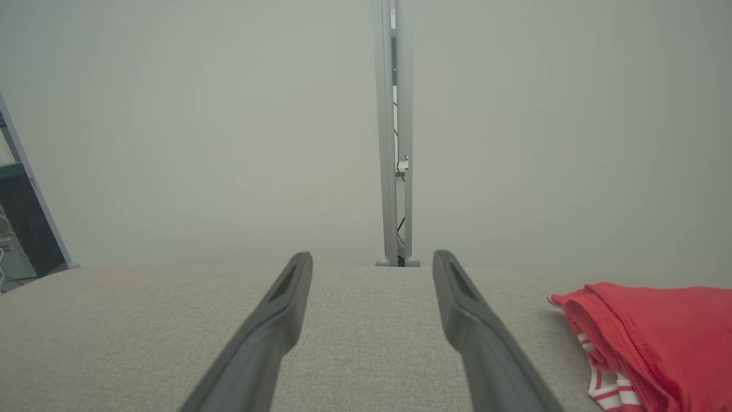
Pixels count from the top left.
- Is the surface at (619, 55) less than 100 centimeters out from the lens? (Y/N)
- Y
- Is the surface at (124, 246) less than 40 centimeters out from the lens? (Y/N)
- N
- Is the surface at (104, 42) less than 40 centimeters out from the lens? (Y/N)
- N
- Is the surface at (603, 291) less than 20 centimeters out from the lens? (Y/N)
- N
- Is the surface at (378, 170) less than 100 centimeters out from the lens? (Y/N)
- Y
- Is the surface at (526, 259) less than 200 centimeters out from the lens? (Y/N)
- Y
